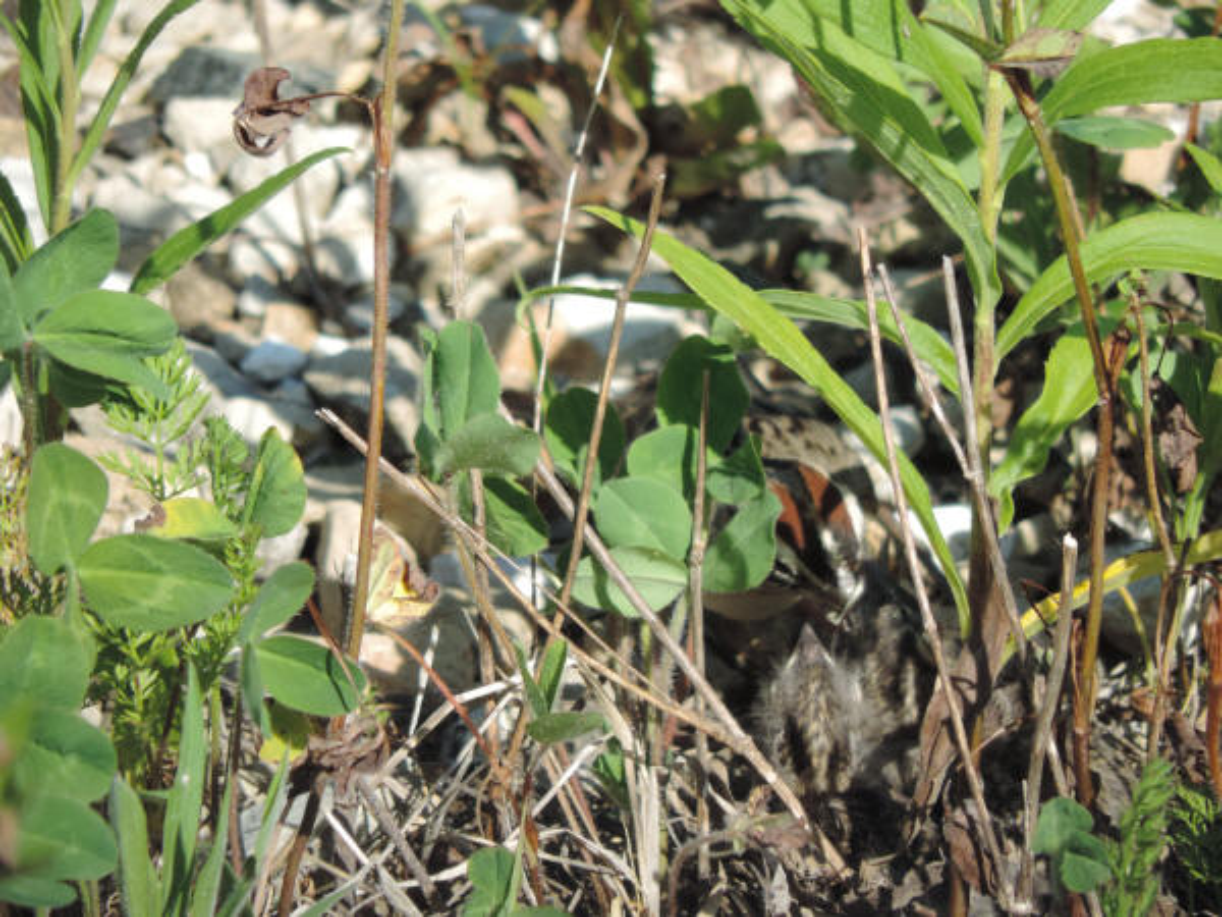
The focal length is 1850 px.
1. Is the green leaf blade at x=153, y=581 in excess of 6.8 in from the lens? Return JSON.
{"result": true}
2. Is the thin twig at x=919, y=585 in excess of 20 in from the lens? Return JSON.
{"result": false}
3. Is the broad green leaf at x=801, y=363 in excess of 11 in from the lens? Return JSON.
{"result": true}
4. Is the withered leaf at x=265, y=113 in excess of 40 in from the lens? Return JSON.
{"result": false}
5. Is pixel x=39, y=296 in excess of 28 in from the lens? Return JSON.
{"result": false}
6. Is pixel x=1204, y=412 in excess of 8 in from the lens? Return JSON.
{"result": true}
